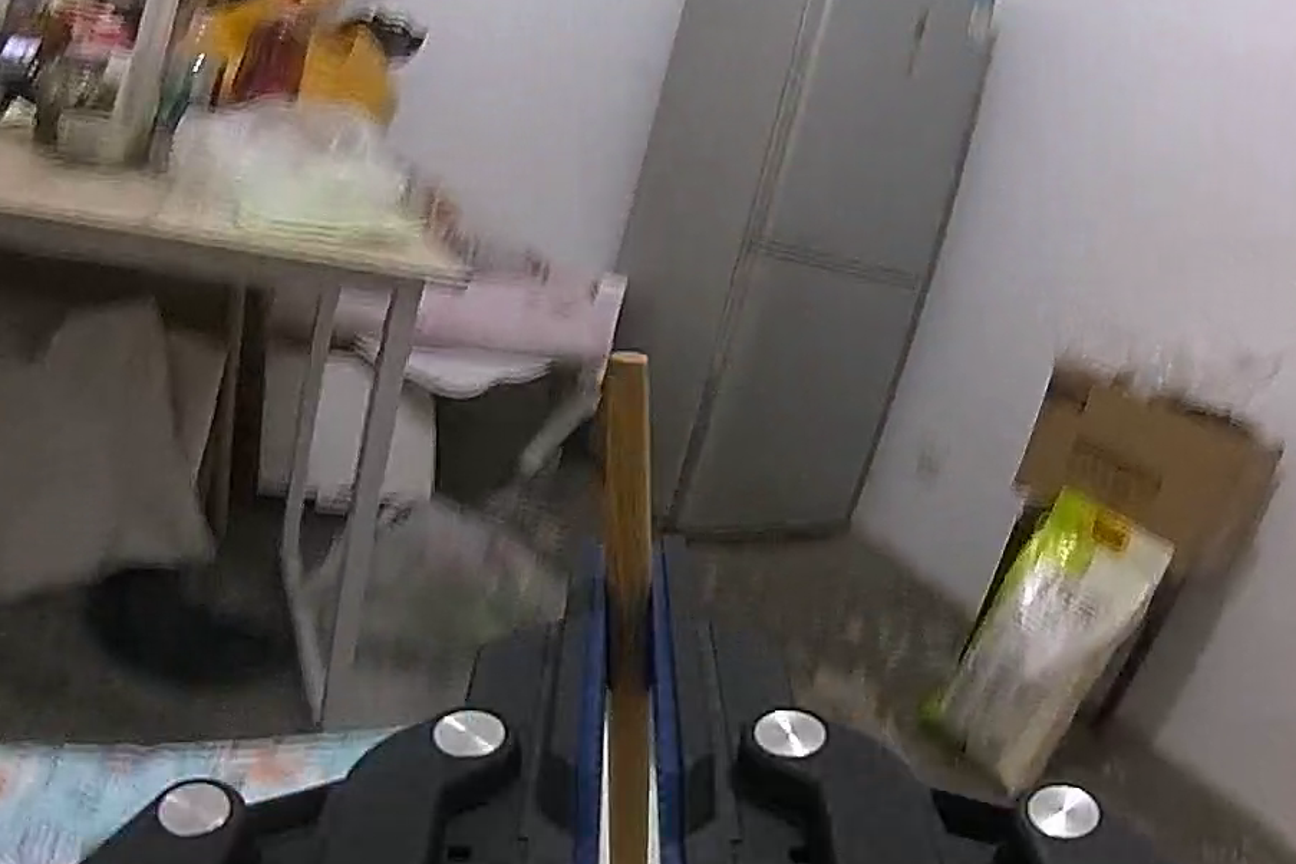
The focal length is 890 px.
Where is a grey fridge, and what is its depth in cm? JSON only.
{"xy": [837, 29], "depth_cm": 192.6}
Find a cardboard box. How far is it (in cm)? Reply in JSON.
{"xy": [1196, 475], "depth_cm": 141.4}
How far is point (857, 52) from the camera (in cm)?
197.2
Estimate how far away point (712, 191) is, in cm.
219.0
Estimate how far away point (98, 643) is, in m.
1.152
